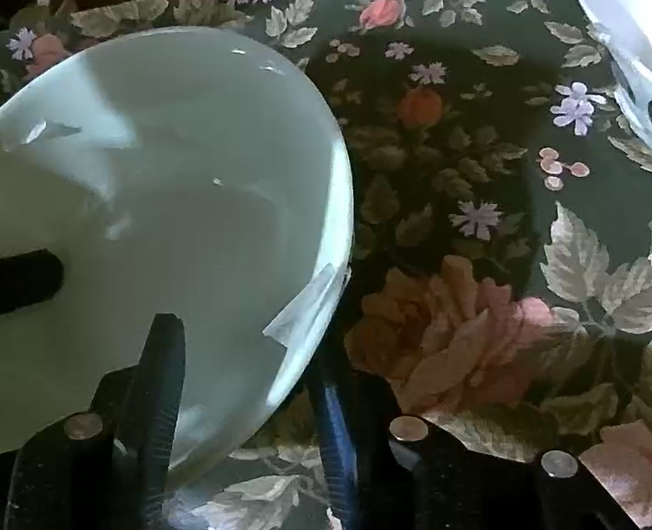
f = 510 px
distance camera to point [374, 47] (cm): 20
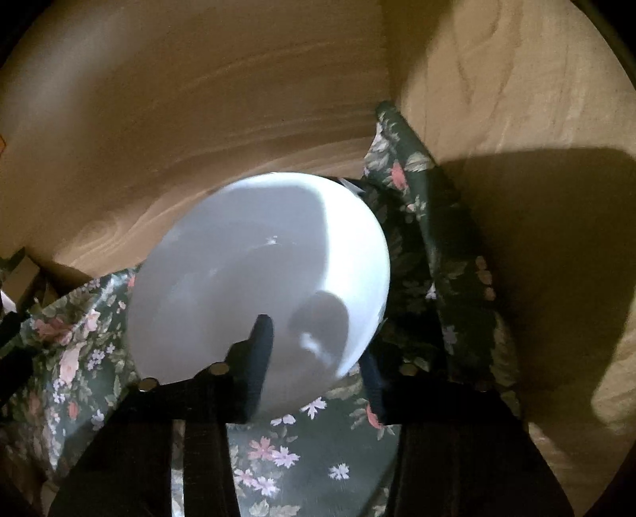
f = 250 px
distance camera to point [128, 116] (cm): 11
